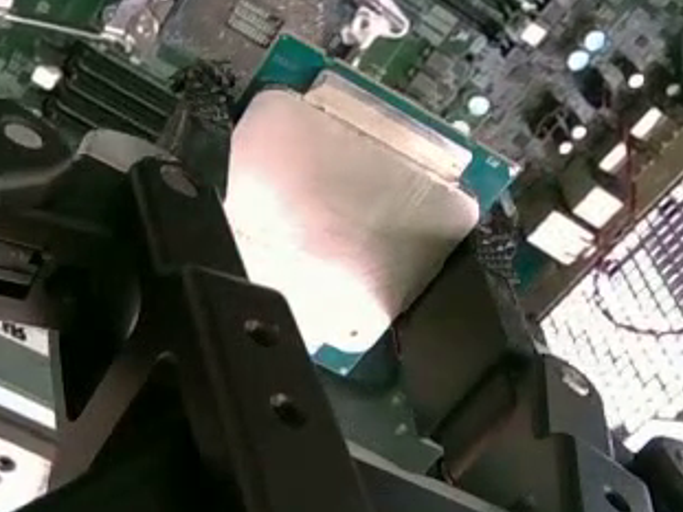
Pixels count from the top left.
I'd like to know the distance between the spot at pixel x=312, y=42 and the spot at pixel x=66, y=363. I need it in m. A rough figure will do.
0.25m
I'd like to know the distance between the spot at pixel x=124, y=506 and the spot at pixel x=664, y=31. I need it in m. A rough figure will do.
0.33m
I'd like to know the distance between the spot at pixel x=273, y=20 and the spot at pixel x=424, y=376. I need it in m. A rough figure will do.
0.22m
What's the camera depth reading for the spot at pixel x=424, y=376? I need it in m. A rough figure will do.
0.14m
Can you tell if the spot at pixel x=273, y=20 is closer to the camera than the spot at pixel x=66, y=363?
No
